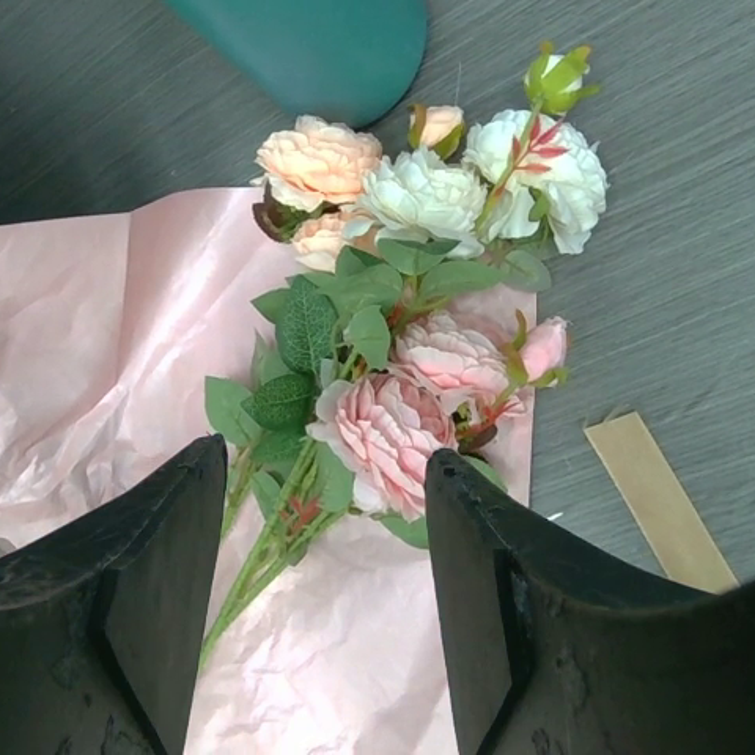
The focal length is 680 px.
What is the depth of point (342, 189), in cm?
34.0
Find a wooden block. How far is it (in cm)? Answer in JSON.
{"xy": [625, 447], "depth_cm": 33.1}
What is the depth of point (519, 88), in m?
0.36
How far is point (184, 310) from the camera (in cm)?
43.6
